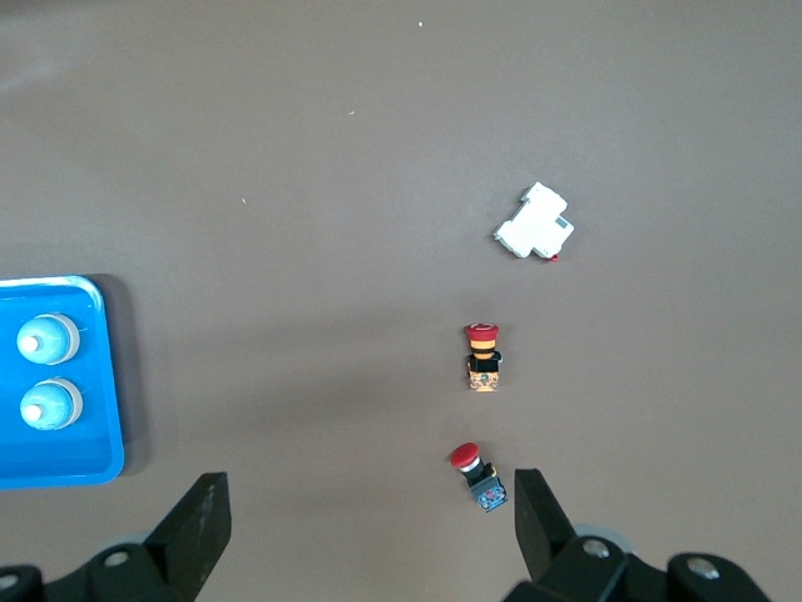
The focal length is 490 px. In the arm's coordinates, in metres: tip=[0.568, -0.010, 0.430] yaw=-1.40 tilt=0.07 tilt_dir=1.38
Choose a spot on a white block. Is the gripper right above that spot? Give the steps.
White block: at (538, 223)
Spot straight below the gripper: (415, 319)
Error right in the picture ≈ 0.138 m
Error up in the picture ≈ 0.111 m
Picture right, in the arm's axes = (cos(yaw), sin(yaw)) = (cos(-1.40), sin(-1.40)) = (0.170, -0.985)
Picture up, in the arm's axes = (-sin(yaw), cos(yaw)) = (0.985, 0.170)
Move = error right × picture right + error up × picture up = 0.138 × (0.170, -0.985) + 0.111 × (0.985, 0.170) = (0.133, -0.117) m
New position = tip + move = (0.568, -0.010) + (0.133, -0.117) = (0.701, -0.127) m
Distance to move = √(0.133² + (-0.117)²) = 0.177 m
Lined up (within 0.02 m)? 0.177 ≥ 0.02, so no
